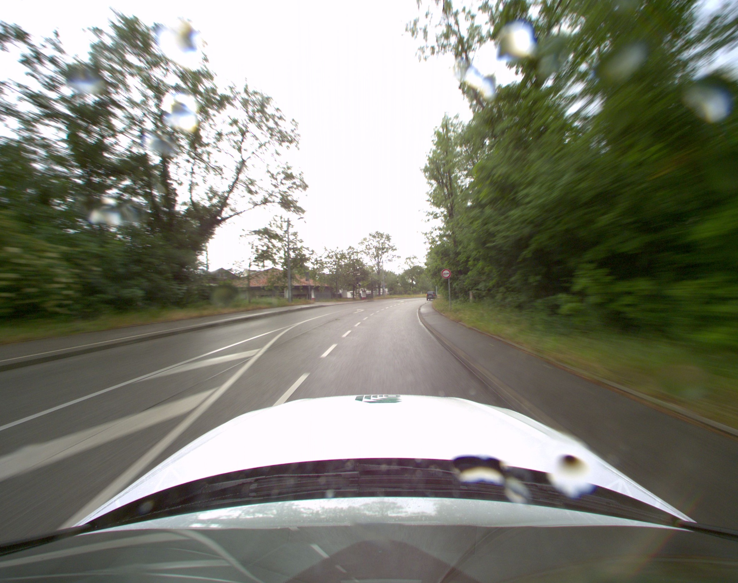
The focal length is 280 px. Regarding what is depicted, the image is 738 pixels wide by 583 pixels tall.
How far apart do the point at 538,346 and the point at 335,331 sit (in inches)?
274

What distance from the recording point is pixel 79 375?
203 inches

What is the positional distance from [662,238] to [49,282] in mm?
16996

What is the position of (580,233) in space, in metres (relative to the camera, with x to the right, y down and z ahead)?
(4.47, -1.20, 5.97)

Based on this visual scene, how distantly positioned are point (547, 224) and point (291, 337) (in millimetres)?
8288

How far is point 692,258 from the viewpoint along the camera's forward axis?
177 inches

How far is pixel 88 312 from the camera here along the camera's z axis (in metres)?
10.9

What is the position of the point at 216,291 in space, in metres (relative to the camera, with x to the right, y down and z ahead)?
(-11.92, 0.09, 20.82)

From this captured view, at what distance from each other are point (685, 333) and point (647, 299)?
1740 mm

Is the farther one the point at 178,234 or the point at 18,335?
the point at 178,234

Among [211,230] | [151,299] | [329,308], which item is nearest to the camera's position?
[151,299]

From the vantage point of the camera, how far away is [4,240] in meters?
8.41

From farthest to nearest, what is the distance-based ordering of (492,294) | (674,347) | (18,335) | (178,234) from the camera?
(178,234) > (492,294) > (18,335) > (674,347)

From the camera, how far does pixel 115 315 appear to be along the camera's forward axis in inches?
431

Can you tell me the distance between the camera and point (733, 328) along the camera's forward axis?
3599 millimetres

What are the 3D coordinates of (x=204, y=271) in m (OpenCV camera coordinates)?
(-12.76, -1.37, 20.75)

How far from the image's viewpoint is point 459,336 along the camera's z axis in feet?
27.3

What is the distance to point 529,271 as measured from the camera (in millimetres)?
8936

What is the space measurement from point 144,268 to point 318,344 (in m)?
11.5

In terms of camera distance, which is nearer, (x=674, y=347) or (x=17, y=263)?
(x=674, y=347)

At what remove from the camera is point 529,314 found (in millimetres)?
9160

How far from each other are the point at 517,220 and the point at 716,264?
328 centimetres

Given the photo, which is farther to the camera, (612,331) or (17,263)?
(17,263)
